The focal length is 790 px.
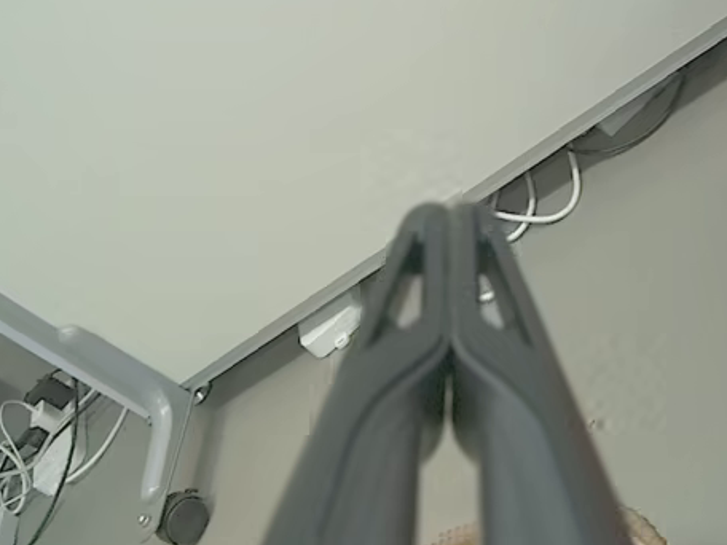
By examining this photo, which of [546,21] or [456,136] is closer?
[546,21]

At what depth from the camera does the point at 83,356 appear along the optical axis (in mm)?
1036

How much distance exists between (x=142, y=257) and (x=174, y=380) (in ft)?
0.714

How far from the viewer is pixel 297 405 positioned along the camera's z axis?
1.015 meters

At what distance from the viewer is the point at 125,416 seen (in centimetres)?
136.9

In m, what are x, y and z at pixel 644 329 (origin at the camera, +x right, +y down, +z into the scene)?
(0.251, 0.051, 0.684)

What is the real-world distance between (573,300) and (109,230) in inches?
20.45

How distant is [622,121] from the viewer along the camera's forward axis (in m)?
0.835

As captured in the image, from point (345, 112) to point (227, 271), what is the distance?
0.867 feet

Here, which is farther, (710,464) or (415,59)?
(415,59)

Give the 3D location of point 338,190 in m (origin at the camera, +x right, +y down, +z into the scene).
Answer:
(-0.027, -0.092, 0.869)

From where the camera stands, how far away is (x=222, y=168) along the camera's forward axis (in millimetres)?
851

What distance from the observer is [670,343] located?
65.6cm

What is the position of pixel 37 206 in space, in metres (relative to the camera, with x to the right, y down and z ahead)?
(-0.354, -0.075, 0.891)

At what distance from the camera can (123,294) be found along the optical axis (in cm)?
98.1

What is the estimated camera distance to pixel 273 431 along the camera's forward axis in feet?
3.340

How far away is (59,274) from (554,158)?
1.964 ft

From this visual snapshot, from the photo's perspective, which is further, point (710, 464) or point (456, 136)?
point (456, 136)

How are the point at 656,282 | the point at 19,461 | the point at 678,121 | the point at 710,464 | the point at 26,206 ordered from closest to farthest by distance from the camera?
the point at 710,464
the point at 656,282
the point at 678,121
the point at 26,206
the point at 19,461

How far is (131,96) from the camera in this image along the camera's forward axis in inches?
31.18

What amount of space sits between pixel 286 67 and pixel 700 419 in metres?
0.496

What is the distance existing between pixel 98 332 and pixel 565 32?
2.220 ft

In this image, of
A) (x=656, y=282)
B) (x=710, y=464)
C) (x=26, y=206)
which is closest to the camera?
(x=710, y=464)
